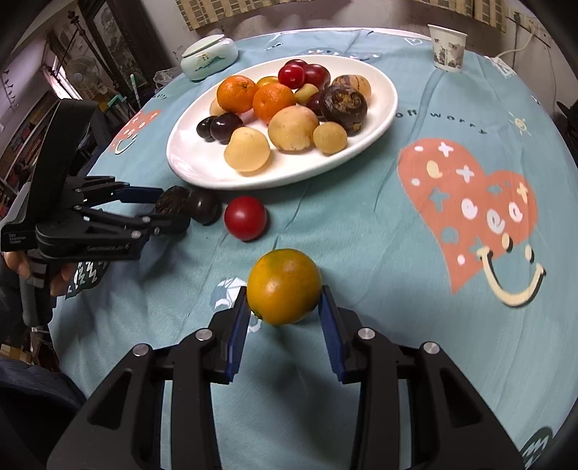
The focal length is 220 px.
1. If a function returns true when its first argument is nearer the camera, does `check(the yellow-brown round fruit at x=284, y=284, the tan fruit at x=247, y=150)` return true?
Yes.
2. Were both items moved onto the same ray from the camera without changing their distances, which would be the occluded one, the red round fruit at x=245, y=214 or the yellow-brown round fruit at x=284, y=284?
The red round fruit.
